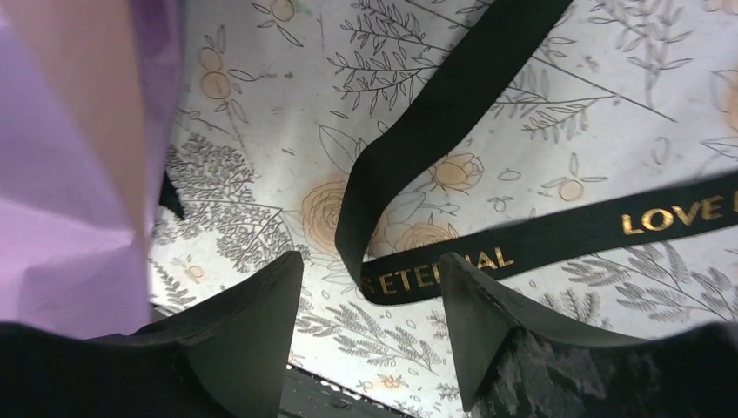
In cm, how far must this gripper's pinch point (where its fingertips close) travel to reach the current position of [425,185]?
3.9

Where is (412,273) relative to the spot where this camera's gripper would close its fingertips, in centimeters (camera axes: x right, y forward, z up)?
(2.0, 3.0, -1.0)

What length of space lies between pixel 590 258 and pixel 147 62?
19.5 cm

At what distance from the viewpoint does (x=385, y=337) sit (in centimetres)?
20.5

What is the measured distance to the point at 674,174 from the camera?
14.3 centimetres

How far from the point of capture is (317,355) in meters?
0.22

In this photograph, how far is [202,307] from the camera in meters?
0.09

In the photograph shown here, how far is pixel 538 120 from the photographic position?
0.14 meters

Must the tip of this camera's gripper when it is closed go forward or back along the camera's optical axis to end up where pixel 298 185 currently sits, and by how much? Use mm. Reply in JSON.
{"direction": "forward", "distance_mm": 20}

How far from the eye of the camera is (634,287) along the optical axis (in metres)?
0.17

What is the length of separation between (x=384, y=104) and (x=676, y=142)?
0.360 feet

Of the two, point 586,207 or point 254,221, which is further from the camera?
point 254,221

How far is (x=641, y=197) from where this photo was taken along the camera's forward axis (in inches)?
5.86

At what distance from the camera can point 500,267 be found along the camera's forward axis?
0.17m

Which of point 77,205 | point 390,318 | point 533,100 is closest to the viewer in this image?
point 77,205

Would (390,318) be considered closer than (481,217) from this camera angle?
No

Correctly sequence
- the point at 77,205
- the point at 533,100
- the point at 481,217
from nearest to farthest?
the point at 77,205 → the point at 533,100 → the point at 481,217

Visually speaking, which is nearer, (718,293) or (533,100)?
(533,100)

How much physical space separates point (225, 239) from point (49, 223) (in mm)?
83

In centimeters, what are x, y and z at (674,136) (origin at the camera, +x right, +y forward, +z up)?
(11.1, 13.7, 2.8)

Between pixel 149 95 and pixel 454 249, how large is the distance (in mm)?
139

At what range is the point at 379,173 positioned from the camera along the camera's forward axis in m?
0.15

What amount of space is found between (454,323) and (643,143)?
99mm

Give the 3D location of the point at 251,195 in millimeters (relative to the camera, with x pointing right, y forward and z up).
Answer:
(-56, 175, 8)

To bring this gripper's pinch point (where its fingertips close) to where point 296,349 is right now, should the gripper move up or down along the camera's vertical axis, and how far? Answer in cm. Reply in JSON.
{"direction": "down", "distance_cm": 6.1}

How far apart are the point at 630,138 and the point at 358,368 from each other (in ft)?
0.58

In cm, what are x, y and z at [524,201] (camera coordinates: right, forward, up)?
(6.4, 15.7, 0.5)
